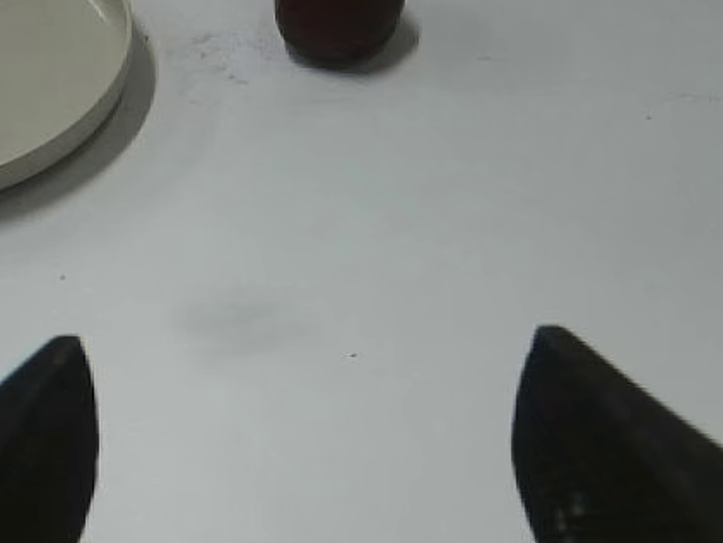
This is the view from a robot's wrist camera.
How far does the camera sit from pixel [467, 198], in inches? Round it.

~16in

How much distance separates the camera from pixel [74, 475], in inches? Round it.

~4in

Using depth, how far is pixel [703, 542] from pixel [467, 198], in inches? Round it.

~13in

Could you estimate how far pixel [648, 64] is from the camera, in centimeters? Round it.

~46cm

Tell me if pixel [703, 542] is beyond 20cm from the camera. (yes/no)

no

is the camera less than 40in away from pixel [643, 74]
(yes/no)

yes

